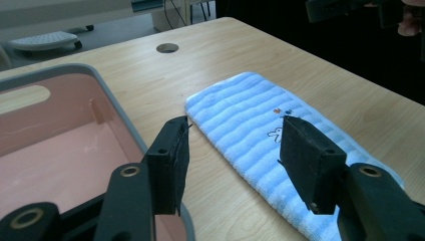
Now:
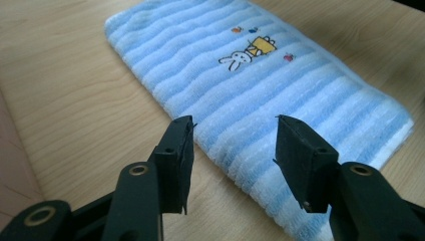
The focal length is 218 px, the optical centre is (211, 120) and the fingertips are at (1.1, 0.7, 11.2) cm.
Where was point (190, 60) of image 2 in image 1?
[248, 133]
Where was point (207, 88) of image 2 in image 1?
[263, 154]
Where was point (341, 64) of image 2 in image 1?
[351, 140]
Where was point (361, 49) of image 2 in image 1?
[366, 128]
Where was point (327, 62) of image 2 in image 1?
[342, 139]
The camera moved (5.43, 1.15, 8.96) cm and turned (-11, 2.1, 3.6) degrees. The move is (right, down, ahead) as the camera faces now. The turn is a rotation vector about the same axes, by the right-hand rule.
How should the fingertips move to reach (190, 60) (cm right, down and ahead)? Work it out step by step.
Match in image 1: (248, 133)
Lens distortion: small
Corrected for the turn = (248, 133) rotated by (11, -2.1, -3.6) degrees = (239, 89)
Parallax in x = 239 - 190 = 49 px
Pixels from centre = 239 - 211 = 28 px
Depth = (focal length × move right - pixels from centre × move ahead) / parallax = (218 × 5.43 - 28 × 8.96) / 49 = (1183.74 - 250.88) / 49 = 932.86 / 49 = 19.0 cm
Right of the camera = (x - centre x) × depth / focal length = (190 - 211) × 19.0 / 218 = -1.8 cm
Down from the camera = (y - centre y) × depth / focal length = (60 - 120) × 19.0 / 218 = -5.2 cm
Offset = (right, down, depth) - fingertips = (-1.8, -5.2, 19.0) - (1.1, 0.7, 11.2) = (-2.9, -5.9, 7.8) cm
Between the fingers? no
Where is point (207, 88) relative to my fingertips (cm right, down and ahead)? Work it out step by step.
Match in image 1: (263, 154)
Lens distortion: small
Corrected for the turn = (263, 154) rotated by (11, -2.1, -3.6) degrees = (255, 109)
Parallax in x = 255 - 207 = 48 px
Pixels from centre = 255 - 211 = 44 px
Depth = (focal length × move right - pixels from centre × move ahead) / parallax = (218 × 5.43 - 44 × 8.96) / 48 = (1183.74 - 394.24) / 48 = 789.5 / 48 = 16.4 cm
Right of the camera = (x - centre x) × depth / focal length = (207 - 211) × 16.4 / 218 = -0.3 cm
Down from the camera = (y - centre y) × depth / focal length = (88 - 120) × 16.4 / 218 = -2.4 cm
Offset = (right, down, depth) - fingertips = (-0.3, -2.4, 16.4) - (1.1, 0.7, 11.2) = (-1.4, -3.1, 5.2) cm
Between the fingers? no
